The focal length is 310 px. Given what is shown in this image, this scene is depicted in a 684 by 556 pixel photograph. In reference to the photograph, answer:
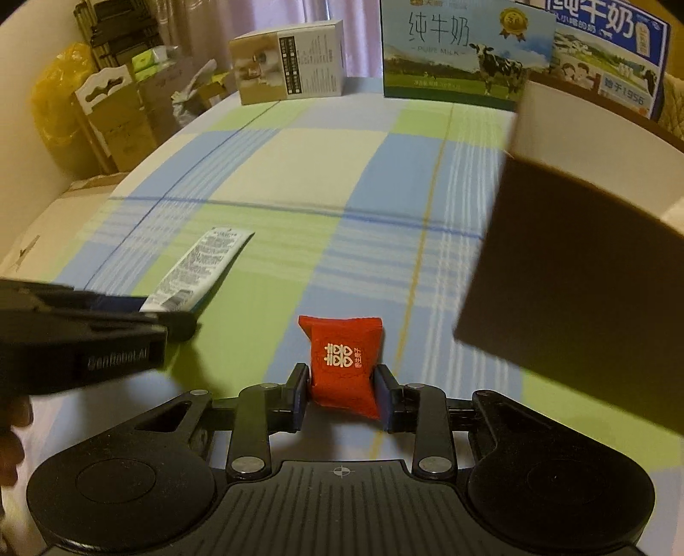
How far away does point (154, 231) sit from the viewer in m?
0.271

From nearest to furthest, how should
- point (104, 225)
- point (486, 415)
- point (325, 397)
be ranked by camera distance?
point (486, 415) < point (325, 397) < point (104, 225)

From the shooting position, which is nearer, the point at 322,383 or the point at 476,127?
the point at 322,383

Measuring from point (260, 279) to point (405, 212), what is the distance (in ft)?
0.416

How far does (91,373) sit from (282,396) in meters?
0.070

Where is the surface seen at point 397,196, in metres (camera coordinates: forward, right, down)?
(0.268, 0.049, -0.087)

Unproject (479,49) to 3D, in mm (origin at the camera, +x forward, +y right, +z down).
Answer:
(338, 206, -366)

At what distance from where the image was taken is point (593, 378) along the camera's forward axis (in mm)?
129

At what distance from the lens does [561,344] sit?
129mm

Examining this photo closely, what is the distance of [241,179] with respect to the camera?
1.017 feet

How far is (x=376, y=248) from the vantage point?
22.9 cm

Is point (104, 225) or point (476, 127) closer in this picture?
point (104, 225)

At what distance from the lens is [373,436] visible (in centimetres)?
14.6

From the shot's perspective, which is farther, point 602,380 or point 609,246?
point 602,380

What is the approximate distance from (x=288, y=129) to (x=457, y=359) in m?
0.357

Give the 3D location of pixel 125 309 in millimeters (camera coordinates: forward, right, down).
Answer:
(175, -141, 9)

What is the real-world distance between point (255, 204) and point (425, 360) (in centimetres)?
20.3

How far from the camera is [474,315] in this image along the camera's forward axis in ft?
0.500

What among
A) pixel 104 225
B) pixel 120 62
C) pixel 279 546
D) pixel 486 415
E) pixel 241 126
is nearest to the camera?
pixel 279 546

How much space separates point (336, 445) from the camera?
0.475 ft

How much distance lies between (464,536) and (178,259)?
0.867 feet

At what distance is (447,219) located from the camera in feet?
0.801

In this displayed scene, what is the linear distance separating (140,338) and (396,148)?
0.315m
